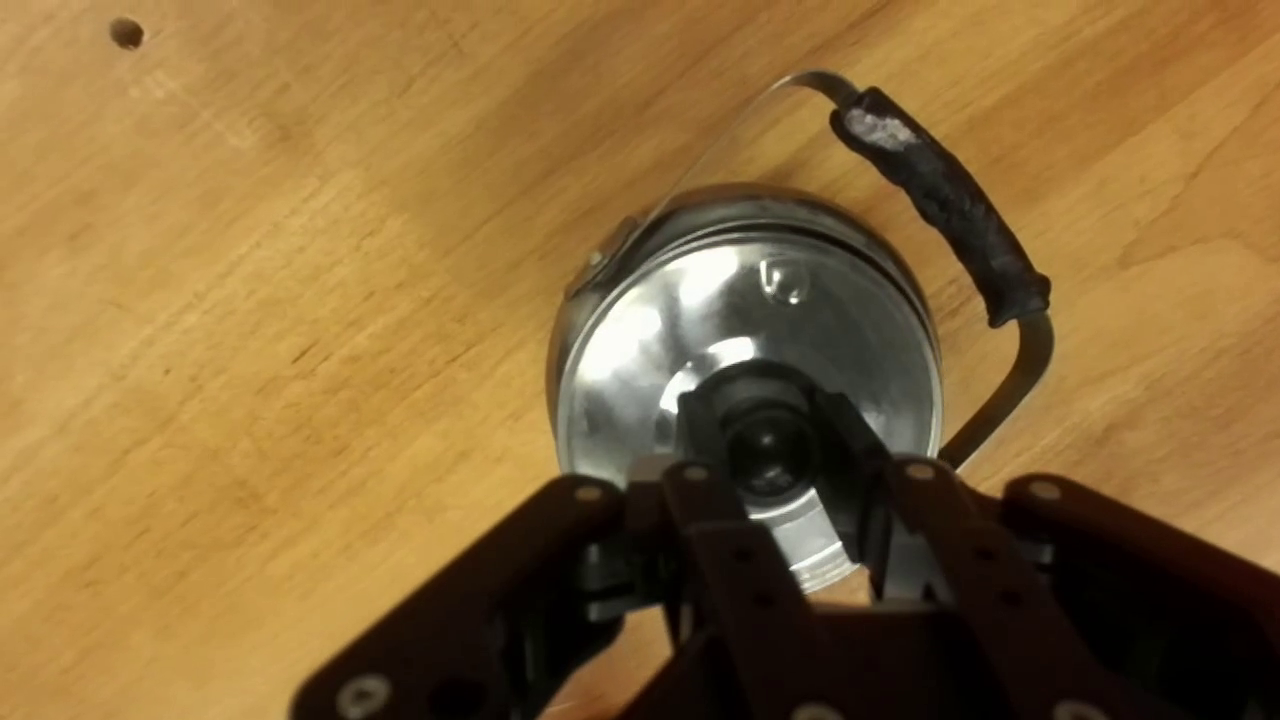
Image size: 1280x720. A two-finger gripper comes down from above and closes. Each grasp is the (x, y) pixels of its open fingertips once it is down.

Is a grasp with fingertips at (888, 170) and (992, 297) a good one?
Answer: No

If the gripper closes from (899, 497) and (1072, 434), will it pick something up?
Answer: No

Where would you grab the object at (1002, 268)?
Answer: [[872, 265], [1009, 209]]

